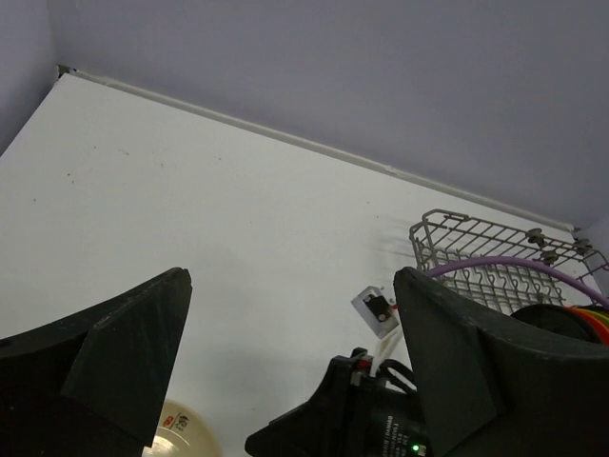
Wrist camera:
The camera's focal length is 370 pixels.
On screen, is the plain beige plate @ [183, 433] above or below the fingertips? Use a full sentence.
The plain beige plate @ [183, 433] appears below the fingertips in the image.
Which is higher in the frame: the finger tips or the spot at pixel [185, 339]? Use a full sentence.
In the frame, the finger tips appear higher than the spot at pixel [185, 339].
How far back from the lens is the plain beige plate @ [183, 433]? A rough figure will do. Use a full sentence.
The estimated depth of the plain beige plate from the camera is 36 cm.
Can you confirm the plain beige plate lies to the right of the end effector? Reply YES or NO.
NO.
